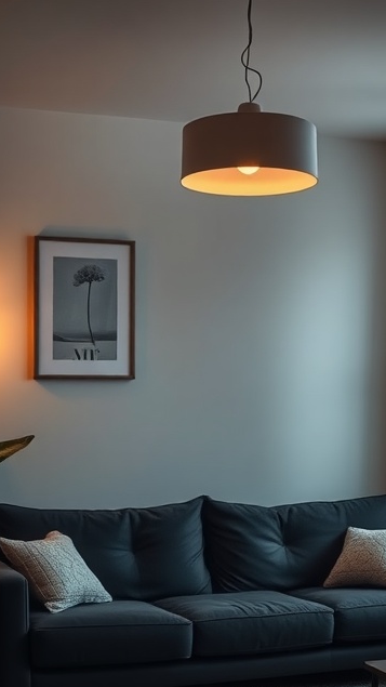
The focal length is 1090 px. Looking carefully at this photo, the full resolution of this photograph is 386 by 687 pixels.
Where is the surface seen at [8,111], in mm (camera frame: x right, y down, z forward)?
(-917, -1144, 5510)

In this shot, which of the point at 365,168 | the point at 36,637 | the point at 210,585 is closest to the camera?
the point at 36,637

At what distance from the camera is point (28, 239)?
5534mm

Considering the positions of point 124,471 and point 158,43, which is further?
point 124,471

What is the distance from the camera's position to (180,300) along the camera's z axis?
583 cm

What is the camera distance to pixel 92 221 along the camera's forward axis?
565cm

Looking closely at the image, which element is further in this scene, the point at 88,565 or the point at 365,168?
the point at 365,168

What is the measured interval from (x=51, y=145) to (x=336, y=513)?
2375 mm

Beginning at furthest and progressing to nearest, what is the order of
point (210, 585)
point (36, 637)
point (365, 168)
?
point (365, 168)
point (210, 585)
point (36, 637)

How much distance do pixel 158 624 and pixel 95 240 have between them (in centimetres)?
207

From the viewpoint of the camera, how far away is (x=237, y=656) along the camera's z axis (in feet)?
15.3

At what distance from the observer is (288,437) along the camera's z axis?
6.01m

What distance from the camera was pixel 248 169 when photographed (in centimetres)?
342

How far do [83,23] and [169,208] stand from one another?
1672mm

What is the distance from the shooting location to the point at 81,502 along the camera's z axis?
5553 mm

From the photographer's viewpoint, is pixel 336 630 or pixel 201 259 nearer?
pixel 336 630

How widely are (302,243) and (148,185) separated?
940mm

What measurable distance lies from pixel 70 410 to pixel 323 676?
1.82 metres

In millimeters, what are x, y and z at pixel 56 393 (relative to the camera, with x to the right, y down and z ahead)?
(-691, 253, 5545)

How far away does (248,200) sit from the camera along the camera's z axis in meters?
5.97

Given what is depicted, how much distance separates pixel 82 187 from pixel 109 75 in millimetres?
817

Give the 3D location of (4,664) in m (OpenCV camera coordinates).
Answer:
(-0.74, 1.27, 4.26)

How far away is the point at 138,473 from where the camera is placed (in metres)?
5.69
